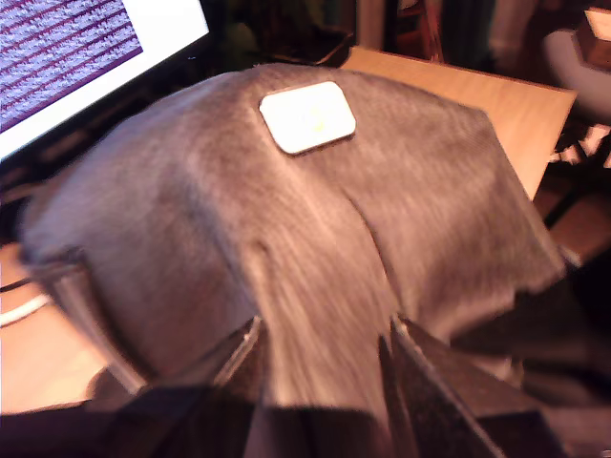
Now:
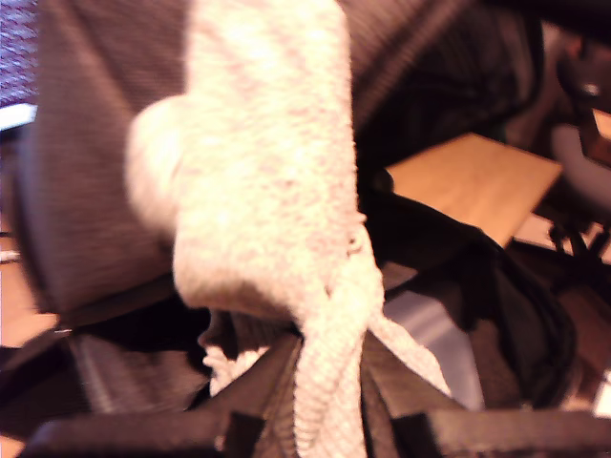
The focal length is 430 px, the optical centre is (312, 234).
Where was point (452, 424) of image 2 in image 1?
on the gripper
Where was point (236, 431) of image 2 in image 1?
on the gripper
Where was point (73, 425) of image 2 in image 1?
on the gripper
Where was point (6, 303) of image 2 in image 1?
[29, 370]
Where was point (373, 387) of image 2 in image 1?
on the gripper
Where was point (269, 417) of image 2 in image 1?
on the gripper
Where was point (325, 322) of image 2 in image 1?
out of view
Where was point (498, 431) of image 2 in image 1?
on the gripper
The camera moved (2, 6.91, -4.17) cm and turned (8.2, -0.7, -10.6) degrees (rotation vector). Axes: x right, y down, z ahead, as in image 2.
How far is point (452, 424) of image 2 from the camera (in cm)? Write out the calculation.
Match in image 1: it moves with the camera, so can't triangulate
Estimated depth: about 5.6 cm
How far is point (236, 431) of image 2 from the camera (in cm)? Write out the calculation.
Match in image 1: it moves with the camera, so can't triangulate
Estimated depth: about 6.2 cm
